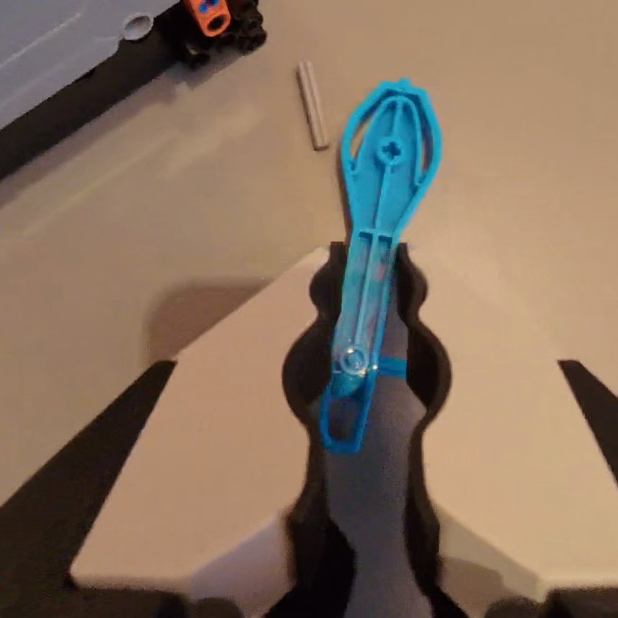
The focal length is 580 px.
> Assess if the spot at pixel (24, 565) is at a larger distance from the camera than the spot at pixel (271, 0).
Nope.
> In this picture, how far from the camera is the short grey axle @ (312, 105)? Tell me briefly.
Close to 155 mm.
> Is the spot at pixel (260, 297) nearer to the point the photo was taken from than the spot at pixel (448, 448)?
Nope.
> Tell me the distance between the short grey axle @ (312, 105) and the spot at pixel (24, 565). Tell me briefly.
About 125 mm, straight-line.
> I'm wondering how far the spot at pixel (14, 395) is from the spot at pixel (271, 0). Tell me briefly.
Around 125 mm.
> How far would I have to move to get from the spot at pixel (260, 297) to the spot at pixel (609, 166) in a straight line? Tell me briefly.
roughly 108 mm
